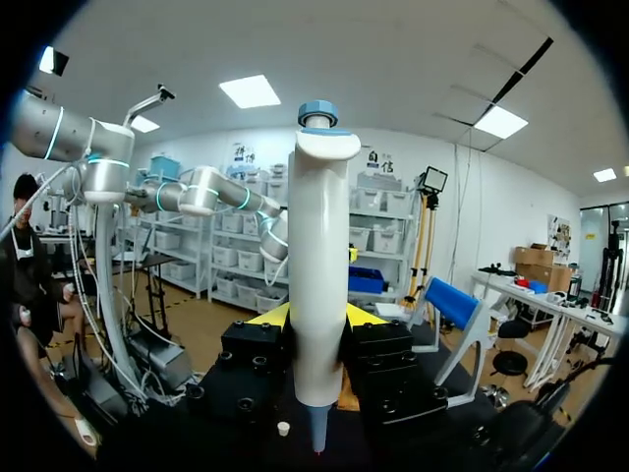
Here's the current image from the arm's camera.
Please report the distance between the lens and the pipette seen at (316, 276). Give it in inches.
About 3 inches from the camera.
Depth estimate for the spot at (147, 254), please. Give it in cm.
About 135 centimetres from the camera.
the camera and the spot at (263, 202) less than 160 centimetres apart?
Yep.
